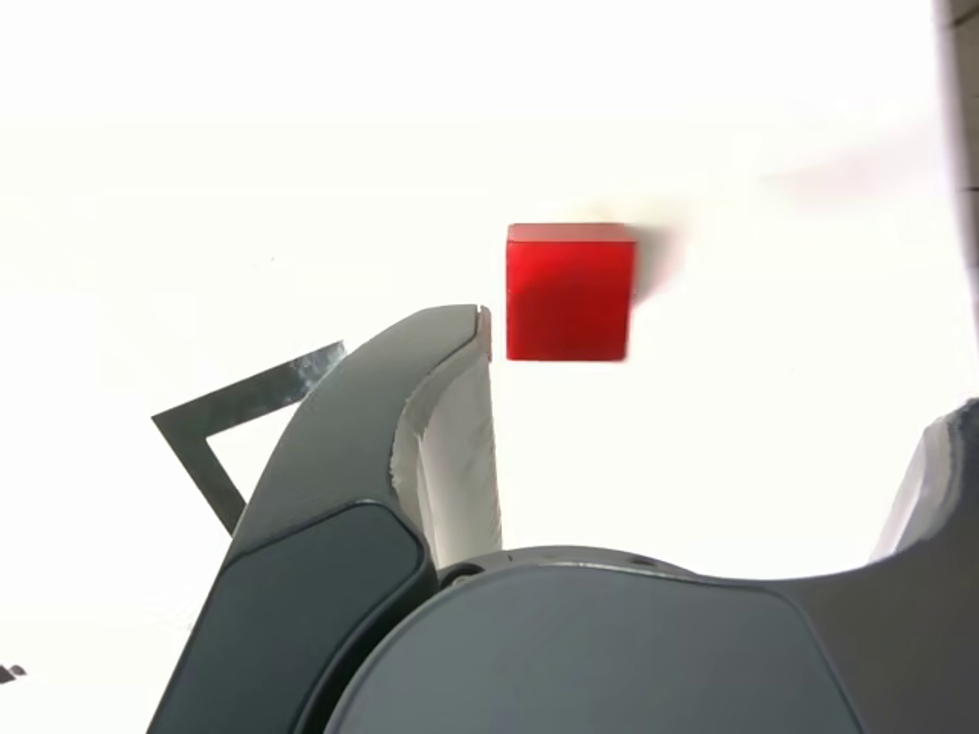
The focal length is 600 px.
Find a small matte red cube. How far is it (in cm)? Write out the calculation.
Position in the image: (569, 271)
Edges: (507, 292), (630, 292)
Apparent size = 630 - 507 = 123 px
Real size ≈ 3.8 cm
Distance = focal length · real size / apparent size = 600 · 3.8 / 123 = 18.5 cm
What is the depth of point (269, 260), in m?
0.230
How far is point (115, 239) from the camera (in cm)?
23.1
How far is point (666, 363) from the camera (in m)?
0.236
